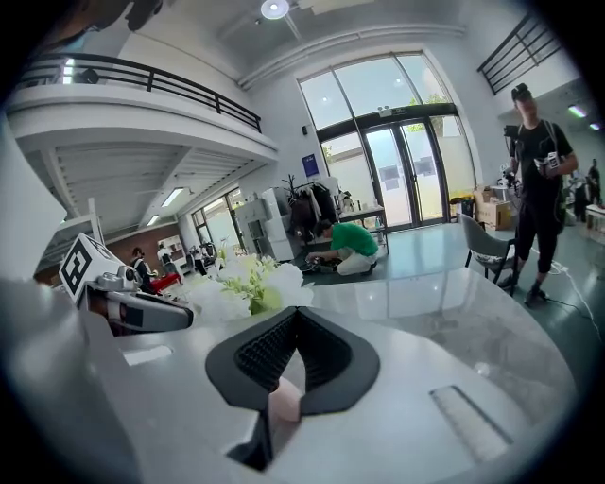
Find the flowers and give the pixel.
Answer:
[248,280]

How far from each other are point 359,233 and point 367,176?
6.487 ft

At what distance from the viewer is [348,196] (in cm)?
274.2

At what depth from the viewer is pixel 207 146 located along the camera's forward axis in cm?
167.3

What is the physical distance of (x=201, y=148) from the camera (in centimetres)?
202.1

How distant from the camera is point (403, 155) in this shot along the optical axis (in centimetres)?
239.3

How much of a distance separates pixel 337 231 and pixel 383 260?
103.2cm

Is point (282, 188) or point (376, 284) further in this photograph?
point (282, 188)

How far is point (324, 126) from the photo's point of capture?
277.4 centimetres

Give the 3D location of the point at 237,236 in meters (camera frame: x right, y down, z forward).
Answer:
(-2.040, -0.078, 4.475)

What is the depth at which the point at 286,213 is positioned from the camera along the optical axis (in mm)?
3279

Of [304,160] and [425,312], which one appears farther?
[304,160]

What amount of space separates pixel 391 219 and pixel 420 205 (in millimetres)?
705

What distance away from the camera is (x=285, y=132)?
114.41 inches

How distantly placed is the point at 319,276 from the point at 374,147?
2.917 metres

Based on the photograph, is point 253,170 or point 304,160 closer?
point 304,160

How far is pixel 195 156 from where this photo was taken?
213.5cm

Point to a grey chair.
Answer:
(482, 243)

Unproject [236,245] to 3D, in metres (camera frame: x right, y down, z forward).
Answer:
(-2.121, 0.206, 4.575)
